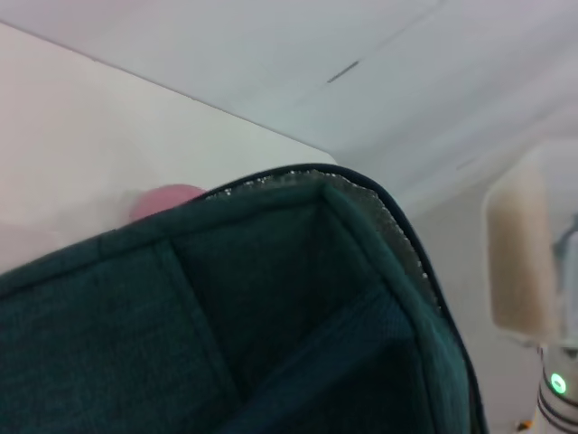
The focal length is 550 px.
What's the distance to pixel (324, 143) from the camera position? 0.838 m
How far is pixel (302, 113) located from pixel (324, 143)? 0.127 m
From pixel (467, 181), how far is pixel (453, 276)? 0.317 m
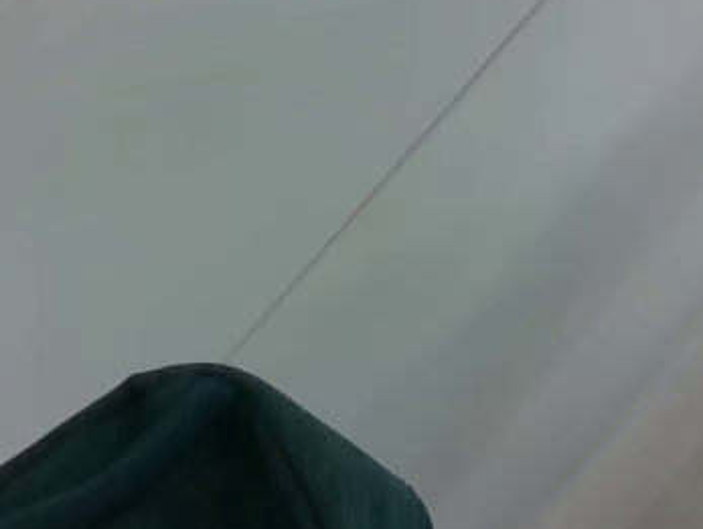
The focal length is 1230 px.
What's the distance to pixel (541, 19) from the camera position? 0.726 m
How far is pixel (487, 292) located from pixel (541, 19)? 0.233 m
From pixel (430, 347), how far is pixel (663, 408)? 0.590 m
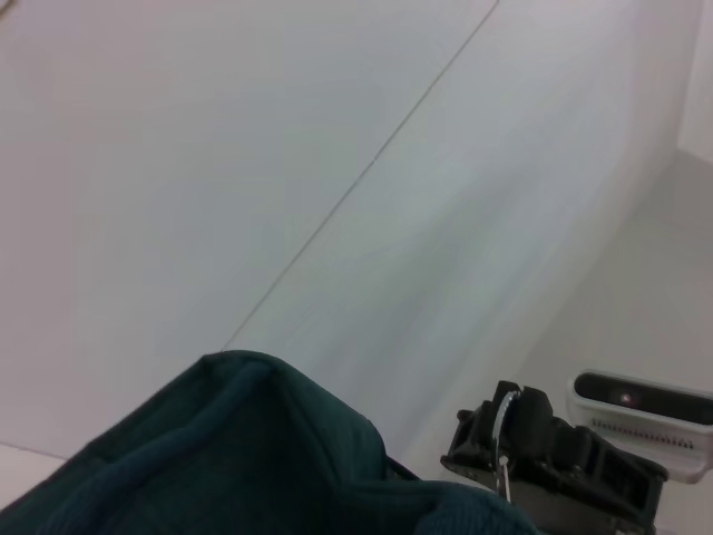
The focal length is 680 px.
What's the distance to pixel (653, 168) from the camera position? 1.556 m
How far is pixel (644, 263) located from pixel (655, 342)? 0.195 m
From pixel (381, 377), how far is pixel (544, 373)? 0.772 m
